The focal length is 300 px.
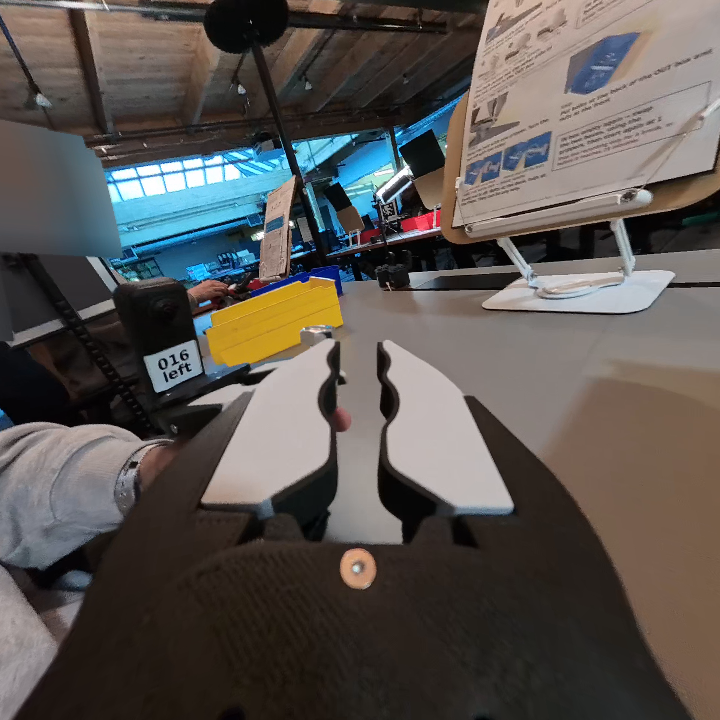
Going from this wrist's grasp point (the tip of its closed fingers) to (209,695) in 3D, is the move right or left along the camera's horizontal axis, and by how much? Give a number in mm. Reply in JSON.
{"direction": "left", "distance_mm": 19}

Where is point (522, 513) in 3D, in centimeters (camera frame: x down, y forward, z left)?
(3.2, 6.4, -3.4)

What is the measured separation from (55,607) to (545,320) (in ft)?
2.02

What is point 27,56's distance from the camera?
3.08 metres

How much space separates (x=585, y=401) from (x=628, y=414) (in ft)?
0.10

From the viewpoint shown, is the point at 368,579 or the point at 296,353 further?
the point at 296,353

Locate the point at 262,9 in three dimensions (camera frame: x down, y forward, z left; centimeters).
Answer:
(-162.3, 140.1, 45.3)

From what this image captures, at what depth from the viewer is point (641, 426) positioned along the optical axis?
9.06 inches

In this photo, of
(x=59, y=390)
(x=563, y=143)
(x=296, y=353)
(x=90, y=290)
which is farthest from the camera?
(x=59, y=390)

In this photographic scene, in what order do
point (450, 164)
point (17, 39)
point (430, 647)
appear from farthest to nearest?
point (17, 39)
point (450, 164)
point (430, 647)

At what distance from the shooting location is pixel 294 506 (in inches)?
2.65

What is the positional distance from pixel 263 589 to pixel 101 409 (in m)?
1.09

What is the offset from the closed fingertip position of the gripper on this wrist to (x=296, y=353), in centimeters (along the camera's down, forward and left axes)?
(-0.7, 46.7, 12.9)

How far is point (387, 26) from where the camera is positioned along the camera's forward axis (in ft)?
12.66

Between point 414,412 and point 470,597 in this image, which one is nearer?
point 470,597

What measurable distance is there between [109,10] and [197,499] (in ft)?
14.07

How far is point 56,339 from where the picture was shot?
86.8cm

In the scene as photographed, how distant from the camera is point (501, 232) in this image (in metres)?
0.44

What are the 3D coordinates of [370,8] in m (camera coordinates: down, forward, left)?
(-4.390, 3.772, -0.129)

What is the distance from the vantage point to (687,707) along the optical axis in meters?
0.11

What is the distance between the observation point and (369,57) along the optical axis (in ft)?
15.25

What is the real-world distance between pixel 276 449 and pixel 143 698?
4.4cm

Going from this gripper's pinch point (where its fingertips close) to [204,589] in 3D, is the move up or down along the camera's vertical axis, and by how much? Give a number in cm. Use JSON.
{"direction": "down", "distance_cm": 4.3}

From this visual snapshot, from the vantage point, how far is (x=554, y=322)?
16.60 inches

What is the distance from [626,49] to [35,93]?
18.442 feet

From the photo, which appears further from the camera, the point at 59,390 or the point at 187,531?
the point at 59,390

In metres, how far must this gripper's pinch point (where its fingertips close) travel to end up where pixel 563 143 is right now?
0.43
